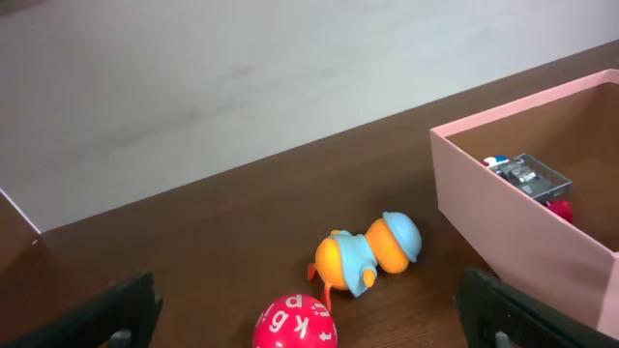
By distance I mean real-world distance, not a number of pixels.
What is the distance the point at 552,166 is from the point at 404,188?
0.157 metres

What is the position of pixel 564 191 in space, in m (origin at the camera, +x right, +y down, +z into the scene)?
(0.194, 0.013, 0.238)

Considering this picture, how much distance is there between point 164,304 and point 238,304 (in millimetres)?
98

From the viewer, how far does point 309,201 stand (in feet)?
1.468

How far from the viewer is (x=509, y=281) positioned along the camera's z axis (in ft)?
0.813

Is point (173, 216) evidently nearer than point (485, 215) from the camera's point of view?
No

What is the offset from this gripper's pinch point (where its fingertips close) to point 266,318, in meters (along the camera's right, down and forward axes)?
(-0.031, 0.069, 0.129)

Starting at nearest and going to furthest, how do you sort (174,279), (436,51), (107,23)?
(174,279)
(107,23)
(436,51)

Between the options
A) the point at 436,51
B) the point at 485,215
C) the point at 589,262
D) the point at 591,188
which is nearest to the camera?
the point at 589,262

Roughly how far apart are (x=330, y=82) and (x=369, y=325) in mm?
435

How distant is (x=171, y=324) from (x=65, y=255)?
1.126ft

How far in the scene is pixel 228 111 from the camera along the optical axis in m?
0.583

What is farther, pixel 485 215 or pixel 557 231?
pixel 485 215

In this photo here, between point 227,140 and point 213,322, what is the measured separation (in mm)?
369

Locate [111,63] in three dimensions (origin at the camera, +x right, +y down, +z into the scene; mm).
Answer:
(-338, -189, 527)

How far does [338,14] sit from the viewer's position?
1.741ft

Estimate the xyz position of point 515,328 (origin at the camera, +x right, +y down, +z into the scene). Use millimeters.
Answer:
(46, 34, 70)

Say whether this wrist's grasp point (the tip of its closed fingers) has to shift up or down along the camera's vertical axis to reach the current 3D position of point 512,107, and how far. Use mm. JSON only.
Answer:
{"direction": "up", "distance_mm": 98}

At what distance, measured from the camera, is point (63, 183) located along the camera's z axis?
609 mm

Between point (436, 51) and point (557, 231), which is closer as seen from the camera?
point (557, 231)

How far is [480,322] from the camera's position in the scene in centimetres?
8.3

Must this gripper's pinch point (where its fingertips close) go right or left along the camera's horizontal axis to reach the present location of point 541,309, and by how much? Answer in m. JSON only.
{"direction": "right", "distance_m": 0.050}

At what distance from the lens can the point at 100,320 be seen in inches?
2.76

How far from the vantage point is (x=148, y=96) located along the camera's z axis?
1.824 feet

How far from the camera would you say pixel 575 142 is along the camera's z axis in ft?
1.035

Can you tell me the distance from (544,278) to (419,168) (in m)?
0.241

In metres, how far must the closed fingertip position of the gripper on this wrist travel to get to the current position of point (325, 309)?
0.151
